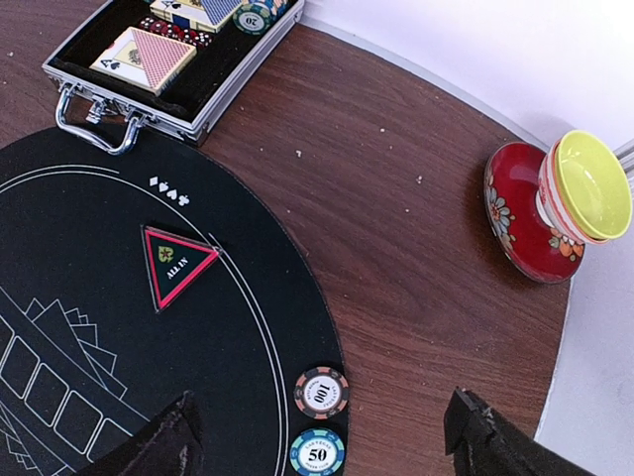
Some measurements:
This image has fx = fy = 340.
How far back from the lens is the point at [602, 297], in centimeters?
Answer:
Approx. 30.1 centimeters.
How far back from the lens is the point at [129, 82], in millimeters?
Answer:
Approx. 245 millimeters.
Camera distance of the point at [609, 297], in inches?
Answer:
Approx. 11.6 inches.
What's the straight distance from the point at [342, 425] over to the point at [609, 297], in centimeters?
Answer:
Approx. 34.5 centimeters.
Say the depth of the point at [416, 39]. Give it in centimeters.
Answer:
Approx. 32.7 centimeters.
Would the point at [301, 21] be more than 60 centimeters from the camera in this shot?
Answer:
No.
